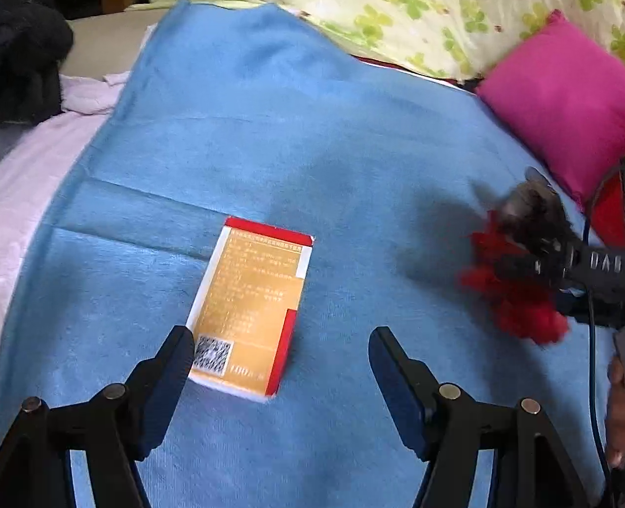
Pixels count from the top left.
(1) Depth reading at the blue terry-cloth blanket at (x=329, y=151)? Roughly is fine.
Solution: Approx. 29 cm
